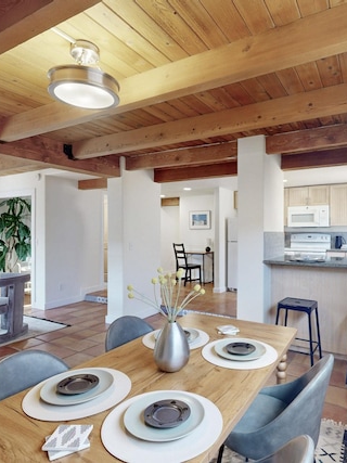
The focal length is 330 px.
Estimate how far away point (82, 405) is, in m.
1.163
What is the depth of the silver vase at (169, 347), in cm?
143.8
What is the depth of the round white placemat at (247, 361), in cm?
155.0
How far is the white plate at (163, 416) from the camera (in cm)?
104.9
